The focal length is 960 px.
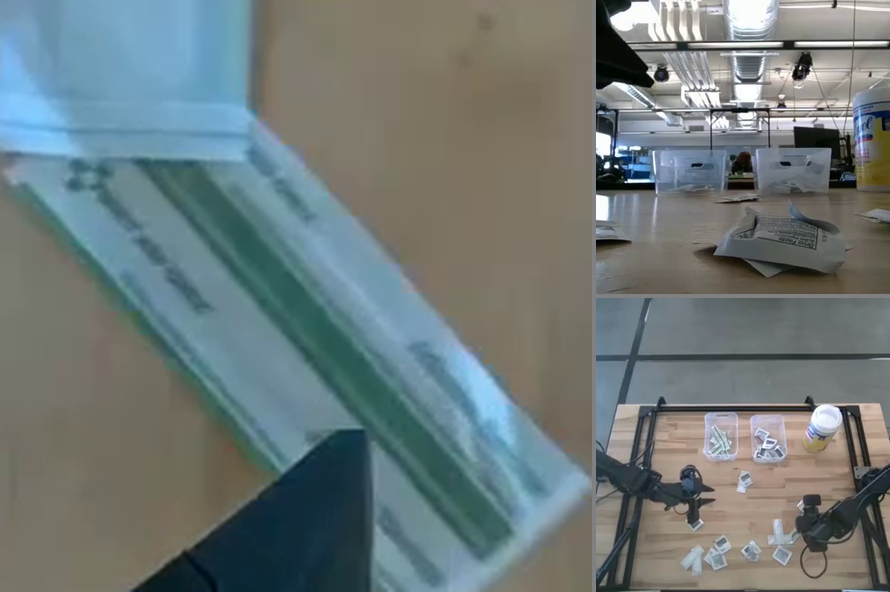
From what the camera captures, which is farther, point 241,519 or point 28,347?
point 28,347

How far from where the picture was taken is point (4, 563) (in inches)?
5.55

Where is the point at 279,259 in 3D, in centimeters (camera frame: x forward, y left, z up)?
(14.1, 0.2, 0.5)

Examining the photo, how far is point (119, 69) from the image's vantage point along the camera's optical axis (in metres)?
0.140

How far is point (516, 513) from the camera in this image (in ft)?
0.460

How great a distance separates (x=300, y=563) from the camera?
0.073 meters

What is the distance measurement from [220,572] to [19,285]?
0.078m

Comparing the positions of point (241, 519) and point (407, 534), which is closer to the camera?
point (241, 519)

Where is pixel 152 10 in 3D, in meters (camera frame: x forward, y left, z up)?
(0.140, 0.019, 0.040)

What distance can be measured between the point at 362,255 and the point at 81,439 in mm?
47

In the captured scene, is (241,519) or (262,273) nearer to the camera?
(241,519)

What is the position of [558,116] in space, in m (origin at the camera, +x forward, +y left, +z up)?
(0.142, -0.039, 0.027)

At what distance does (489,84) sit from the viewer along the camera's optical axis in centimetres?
14.1

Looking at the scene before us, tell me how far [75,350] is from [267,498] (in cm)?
6.2

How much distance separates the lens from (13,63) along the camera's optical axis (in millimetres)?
140

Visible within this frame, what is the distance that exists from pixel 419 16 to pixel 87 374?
0.230 ft

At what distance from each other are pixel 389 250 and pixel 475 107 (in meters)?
0.025

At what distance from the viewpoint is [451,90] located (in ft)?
0.464

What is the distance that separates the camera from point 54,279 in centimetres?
14.1

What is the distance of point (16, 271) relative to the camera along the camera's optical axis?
141mm
